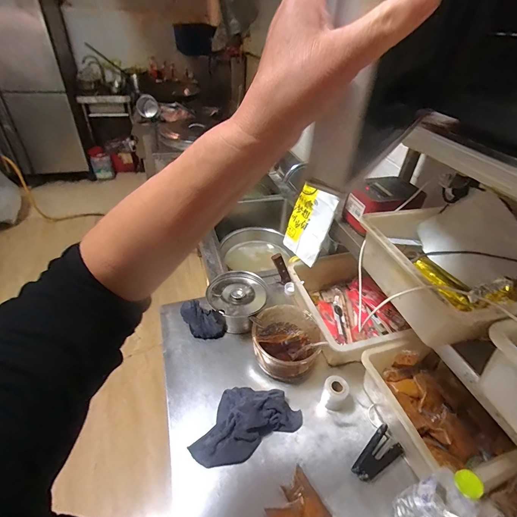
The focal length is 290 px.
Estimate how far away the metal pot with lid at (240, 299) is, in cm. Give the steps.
Opposite edges: (237, 271), (237, 334)
True size ≈ 18.5 cm
Apparent size = 334 − 271 = 63 px
Depth = focal length × true size ÷ apparent size = 290 × 18.5 ÷ 63 = 85.2 cm
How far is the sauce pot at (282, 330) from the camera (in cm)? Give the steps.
Opposite edges: (287, 304), (287, 382)
True size ≈ 20.3 cm
Apparent size = 382 − 304 = 78 px
Depth = focal length × true size ÷ apparent size = 290 × 20.3 ÷ 78 = 75.5 cm
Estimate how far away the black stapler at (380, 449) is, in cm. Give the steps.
Opposite edges: (351, 471), (393, 437)
True size ≈ 11.2 cm
Apparent size = √((393 − 351)² + (471 − 437)²) = 54 px
Depth = focal length × true size ÷ apparent size = 290 × 11.2 ÷ 54 = 60.1 cm
